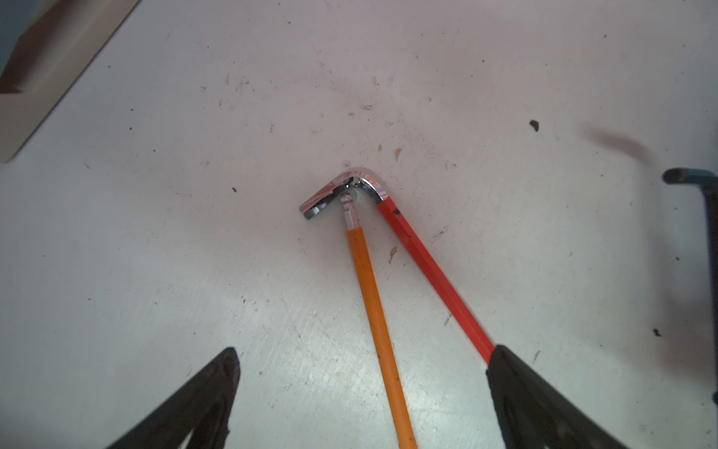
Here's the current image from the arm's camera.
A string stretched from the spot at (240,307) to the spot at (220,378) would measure 8.1 cm.
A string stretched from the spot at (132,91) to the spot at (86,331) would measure 14.2 cm.
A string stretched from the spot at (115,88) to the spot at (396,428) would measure 26.8 cm.
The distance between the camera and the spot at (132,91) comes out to 15.8 cm.
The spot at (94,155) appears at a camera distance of 15.6 cm.
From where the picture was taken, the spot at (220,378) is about 8.6 cm away.
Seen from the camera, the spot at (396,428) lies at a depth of 16.0 cm.
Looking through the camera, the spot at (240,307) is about 16.1 cm away.
